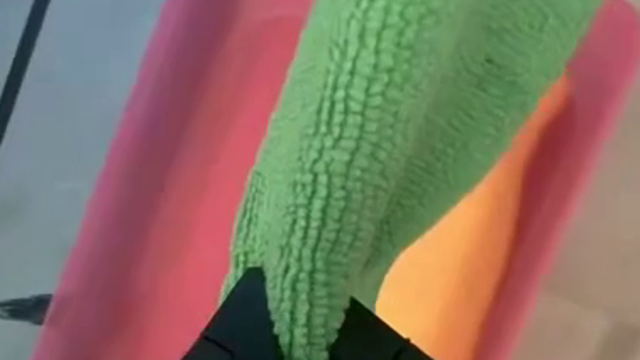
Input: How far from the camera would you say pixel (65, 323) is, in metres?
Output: 0.261 metres.
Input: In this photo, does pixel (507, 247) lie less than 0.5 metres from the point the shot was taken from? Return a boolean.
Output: True
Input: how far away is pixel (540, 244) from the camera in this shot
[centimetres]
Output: 23.7 centimetres.
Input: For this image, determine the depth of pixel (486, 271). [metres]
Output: 0.243 metres.
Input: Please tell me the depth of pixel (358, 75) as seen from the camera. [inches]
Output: 3.5 inches.
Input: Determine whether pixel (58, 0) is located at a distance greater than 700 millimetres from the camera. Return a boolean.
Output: True
